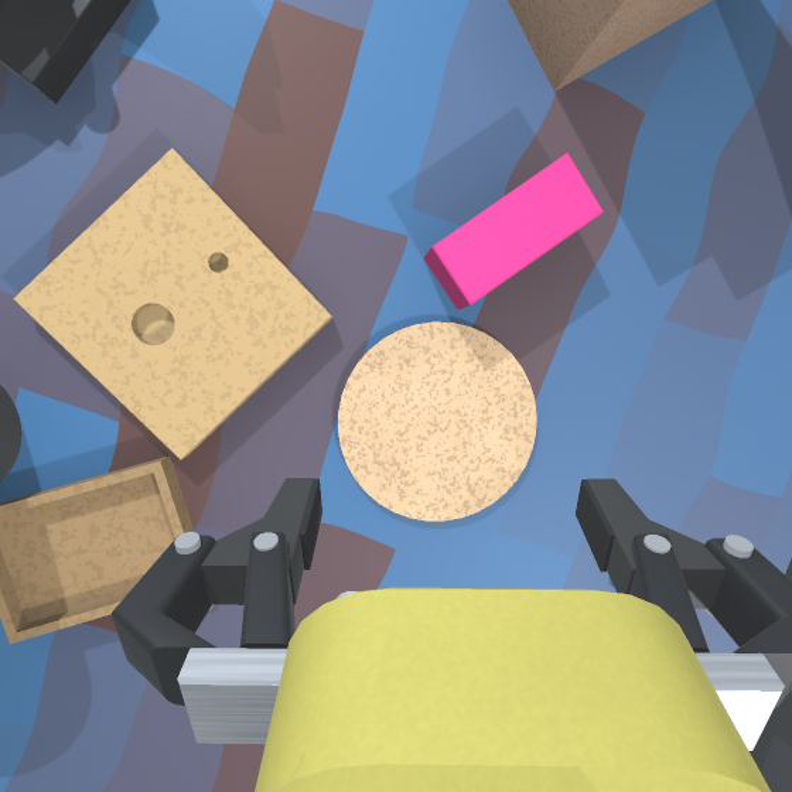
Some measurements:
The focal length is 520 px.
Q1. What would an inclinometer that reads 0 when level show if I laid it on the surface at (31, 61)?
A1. 0 deg

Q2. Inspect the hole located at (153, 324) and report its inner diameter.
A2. 2 cm

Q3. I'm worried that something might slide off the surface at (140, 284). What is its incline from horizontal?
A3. 0 deg

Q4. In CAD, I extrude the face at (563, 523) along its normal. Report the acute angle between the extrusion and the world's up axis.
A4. 0 deg

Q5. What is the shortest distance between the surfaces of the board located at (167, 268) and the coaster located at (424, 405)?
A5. 2 cm

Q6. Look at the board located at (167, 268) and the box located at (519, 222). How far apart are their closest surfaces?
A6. 5 cm

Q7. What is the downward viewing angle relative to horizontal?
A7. 83 deg

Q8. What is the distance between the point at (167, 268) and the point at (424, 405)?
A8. 13 cm

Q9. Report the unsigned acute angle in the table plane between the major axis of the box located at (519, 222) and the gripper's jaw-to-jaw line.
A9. 35 deg

